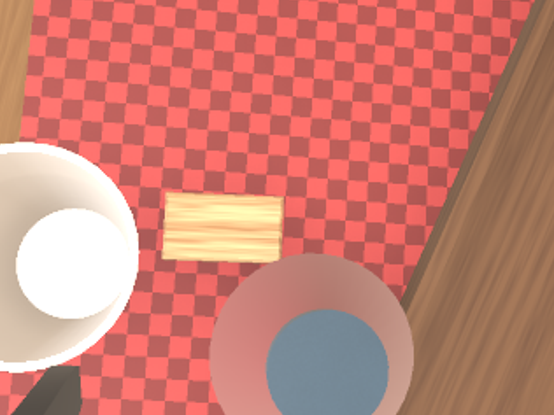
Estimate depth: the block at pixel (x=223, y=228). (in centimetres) It's 38.2 centimetres away.
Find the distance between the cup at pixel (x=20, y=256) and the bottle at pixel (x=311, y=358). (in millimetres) roughly 207 millimetres
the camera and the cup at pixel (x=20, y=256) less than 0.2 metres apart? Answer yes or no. No
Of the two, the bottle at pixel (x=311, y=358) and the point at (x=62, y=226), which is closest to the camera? The bottle at pixel (x=311, y=358) is closer.
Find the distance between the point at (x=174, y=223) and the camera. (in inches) Approximately 15.0 inches.
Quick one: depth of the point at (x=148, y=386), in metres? Looks like 0.389 metres.
